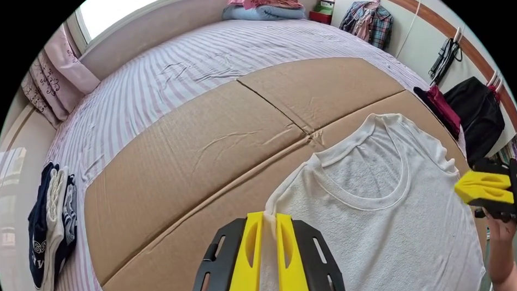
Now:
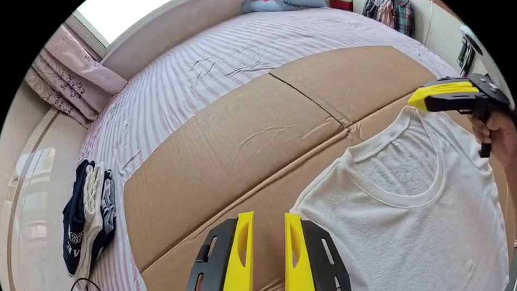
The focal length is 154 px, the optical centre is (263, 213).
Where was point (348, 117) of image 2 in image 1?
[311, 124]
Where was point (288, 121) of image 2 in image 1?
[250, 128]
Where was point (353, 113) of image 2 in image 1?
[316, 120]
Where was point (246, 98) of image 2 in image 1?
[211, 104]
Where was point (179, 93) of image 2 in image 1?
[147, 97]
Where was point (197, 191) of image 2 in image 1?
[155, 198]
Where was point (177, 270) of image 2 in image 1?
[137, 284]
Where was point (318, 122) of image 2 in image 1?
[281, 129]
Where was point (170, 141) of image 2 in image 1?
[133, 145]
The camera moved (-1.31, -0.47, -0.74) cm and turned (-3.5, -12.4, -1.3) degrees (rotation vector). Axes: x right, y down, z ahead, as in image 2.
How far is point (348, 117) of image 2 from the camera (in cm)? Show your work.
Same point in image 1: (311, 124)
Lens distortion: too large to triangulate
Depth ≈ 28.8 cm
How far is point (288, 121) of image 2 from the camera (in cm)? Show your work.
Same point in image 1: (250, 128)
Lens distortion: too large to triangulate
Depth ≈ 31.4 cm
